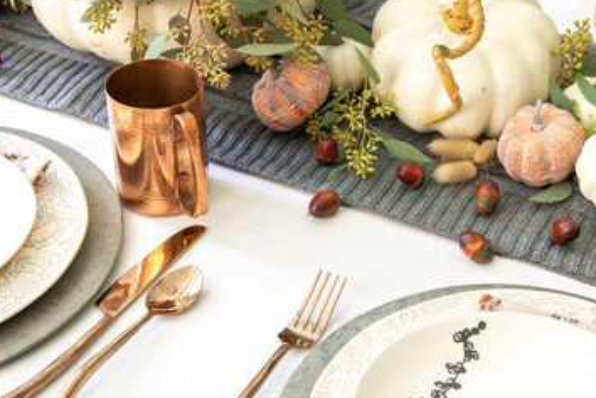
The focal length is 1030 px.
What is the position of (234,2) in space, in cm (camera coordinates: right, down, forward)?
(-6, -18, 93)

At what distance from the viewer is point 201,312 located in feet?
2.64

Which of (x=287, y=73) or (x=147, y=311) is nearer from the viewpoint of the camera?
(x=147, y=311)

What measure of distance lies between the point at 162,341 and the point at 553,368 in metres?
0.29

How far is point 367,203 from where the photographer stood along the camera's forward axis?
2.97 ft

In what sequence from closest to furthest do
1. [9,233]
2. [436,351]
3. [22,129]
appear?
[436,351], [9,233], [22,129]

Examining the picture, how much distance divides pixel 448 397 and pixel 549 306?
13 cm

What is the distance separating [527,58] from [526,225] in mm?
175

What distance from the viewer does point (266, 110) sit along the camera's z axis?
3.22 feet

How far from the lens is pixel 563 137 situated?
2.91 feet

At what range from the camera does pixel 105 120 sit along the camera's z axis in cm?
103

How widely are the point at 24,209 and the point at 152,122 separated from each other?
130 millimetres

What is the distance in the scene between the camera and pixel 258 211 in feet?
3.00

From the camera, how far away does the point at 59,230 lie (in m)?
0.86

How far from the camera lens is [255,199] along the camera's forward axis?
0.93 meters

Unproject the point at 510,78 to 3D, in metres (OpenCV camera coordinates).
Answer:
(0.20, -0.11, 0.93)

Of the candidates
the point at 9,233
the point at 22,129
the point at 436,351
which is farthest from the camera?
the point at 22,129

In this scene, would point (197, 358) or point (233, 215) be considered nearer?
point (197, 358)

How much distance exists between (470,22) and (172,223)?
1.07 feet

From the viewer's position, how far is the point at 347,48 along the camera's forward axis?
100 centimetres

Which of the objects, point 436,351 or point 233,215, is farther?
point 233,215

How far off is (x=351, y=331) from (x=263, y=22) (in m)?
0.38

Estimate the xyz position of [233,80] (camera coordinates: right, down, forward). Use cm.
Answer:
(-7, -13, 110)
